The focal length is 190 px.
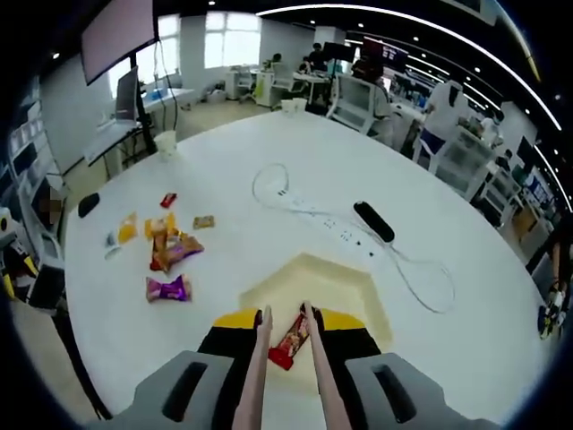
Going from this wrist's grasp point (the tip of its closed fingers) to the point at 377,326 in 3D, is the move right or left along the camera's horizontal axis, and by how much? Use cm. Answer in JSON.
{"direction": "right", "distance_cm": 12.1}

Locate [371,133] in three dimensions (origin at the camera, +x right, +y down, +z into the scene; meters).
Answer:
(0.796, -0.870, 1.591)

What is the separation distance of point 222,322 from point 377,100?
186.9cm

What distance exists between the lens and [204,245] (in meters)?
0.319

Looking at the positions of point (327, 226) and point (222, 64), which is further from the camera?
point (222, 64)

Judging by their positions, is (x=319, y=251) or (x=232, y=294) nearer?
(x=232, y=294)

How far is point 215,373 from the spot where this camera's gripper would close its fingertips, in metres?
0.091

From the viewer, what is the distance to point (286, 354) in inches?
7.87

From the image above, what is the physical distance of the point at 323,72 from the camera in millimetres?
3084

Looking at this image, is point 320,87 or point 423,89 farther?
point 423,89

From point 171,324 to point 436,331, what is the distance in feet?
1.500

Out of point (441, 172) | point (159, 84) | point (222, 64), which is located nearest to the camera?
point (441, 172)

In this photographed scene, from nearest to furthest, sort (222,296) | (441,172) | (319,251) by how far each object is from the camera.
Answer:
(222,296) → (319,251) → (441,172)

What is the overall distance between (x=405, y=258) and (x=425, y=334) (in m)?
0.166

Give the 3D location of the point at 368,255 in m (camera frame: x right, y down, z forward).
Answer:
(0.150, 0.064, 0.337)

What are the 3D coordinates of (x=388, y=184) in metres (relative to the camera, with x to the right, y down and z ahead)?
(0.298, -0.115, 0.513)

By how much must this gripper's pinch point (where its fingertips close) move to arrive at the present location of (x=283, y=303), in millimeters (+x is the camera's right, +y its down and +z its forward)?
(-20, 65, 136)

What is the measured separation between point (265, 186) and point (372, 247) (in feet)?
0.895

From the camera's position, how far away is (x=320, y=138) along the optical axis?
666 mm

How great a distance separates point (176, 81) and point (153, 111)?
2853 mm

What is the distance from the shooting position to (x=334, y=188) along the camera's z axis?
1.516 ft

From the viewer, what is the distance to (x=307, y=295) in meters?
0.274

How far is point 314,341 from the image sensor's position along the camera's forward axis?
0.244 ft

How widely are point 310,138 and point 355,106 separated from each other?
4.368ft

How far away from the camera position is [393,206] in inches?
17.52

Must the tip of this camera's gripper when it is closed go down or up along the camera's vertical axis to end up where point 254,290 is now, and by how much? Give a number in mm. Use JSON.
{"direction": "down", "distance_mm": 43}

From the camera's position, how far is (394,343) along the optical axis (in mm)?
226
